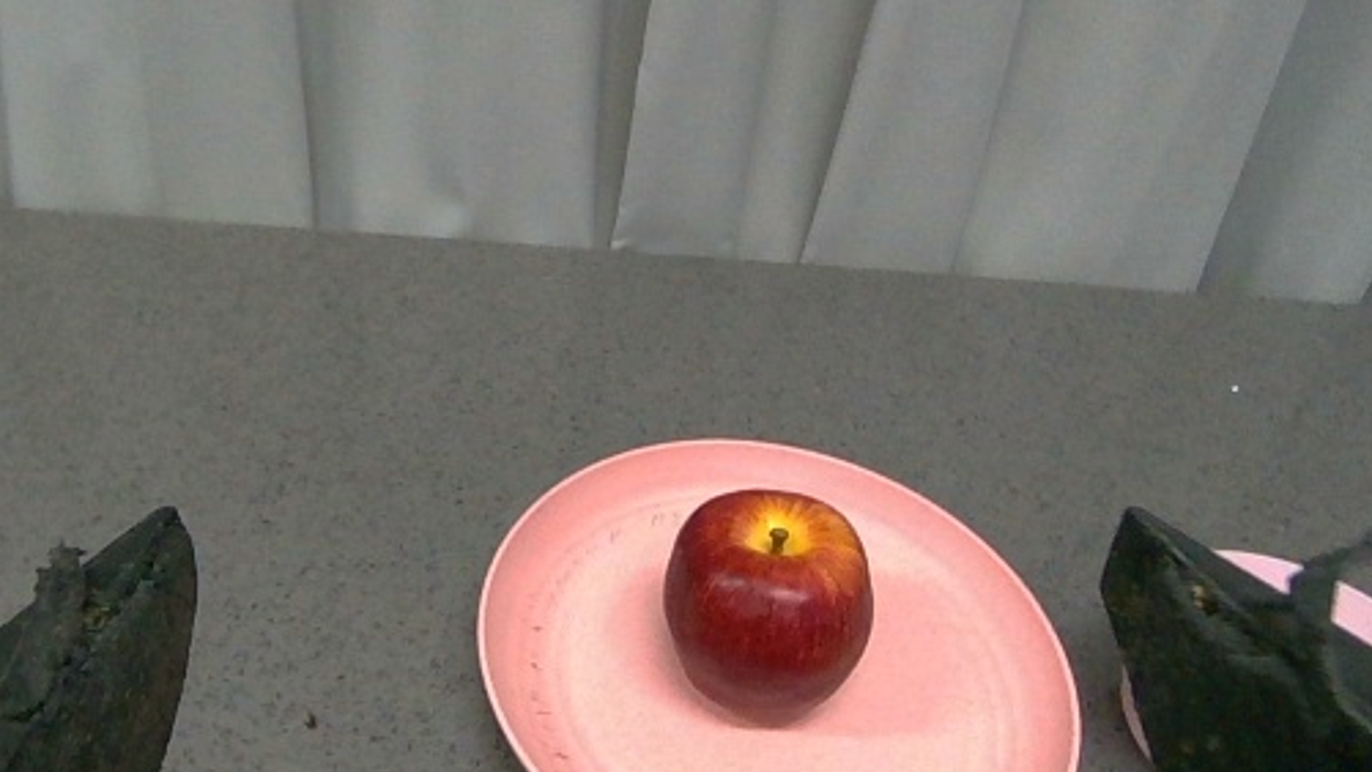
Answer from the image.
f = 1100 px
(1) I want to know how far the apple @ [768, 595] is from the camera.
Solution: 38.2 cm.
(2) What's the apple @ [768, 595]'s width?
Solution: 7.4 cm.
